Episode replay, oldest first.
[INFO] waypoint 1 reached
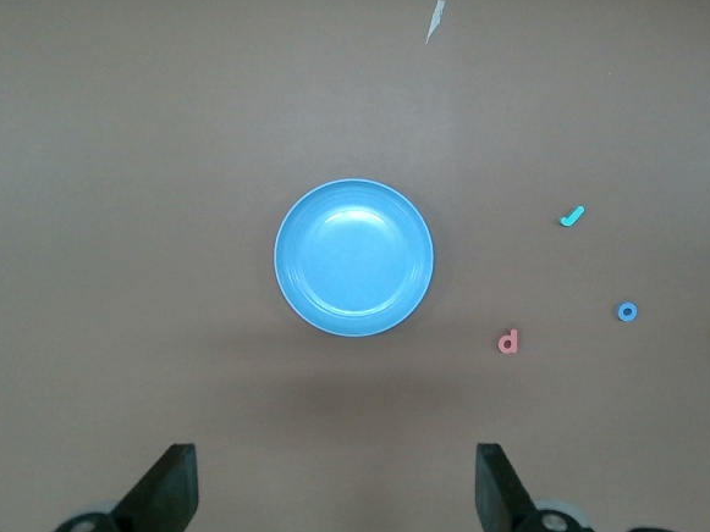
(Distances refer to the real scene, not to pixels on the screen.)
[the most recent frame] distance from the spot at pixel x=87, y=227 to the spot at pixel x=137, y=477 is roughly 14 in
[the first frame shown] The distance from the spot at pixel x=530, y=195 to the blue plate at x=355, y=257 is 9 in.
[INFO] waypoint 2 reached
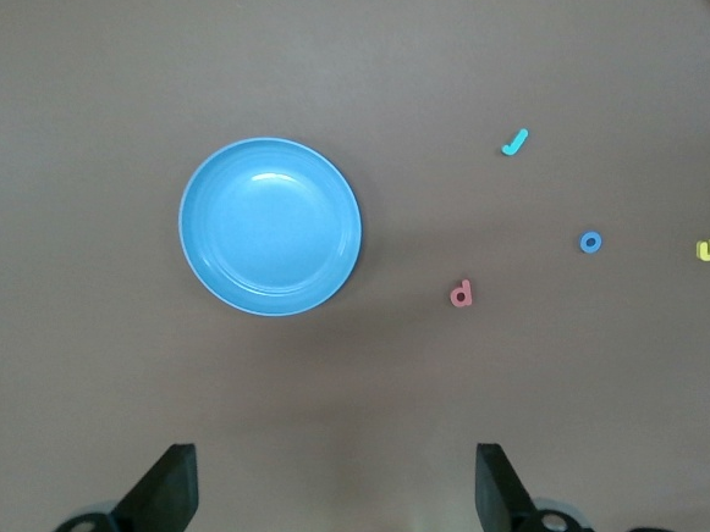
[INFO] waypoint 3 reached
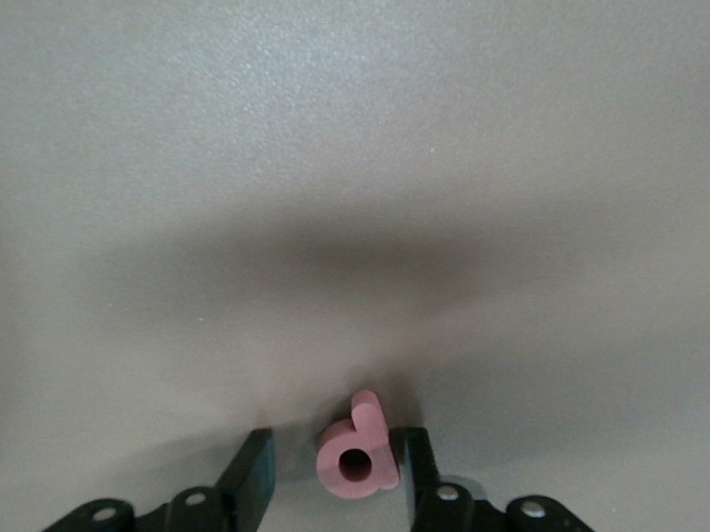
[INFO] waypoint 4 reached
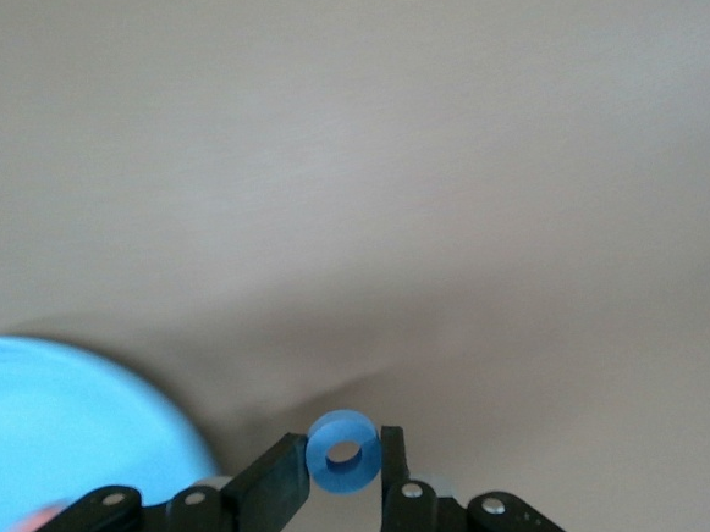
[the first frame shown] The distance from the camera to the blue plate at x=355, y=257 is 24 in.
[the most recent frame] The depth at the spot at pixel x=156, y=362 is 9 in.
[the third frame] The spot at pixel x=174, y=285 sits 6 in from the camera.
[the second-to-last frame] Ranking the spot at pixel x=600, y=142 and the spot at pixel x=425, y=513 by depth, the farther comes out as the spot at pixel x=600, y=142.
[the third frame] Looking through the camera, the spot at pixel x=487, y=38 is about 5 in away.
